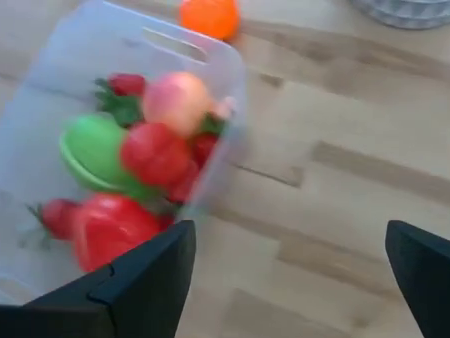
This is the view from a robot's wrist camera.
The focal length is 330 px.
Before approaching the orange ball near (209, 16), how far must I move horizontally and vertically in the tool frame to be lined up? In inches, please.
2.4 in left, then 3.4 in up
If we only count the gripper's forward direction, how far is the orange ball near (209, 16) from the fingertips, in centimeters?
20.5 cm
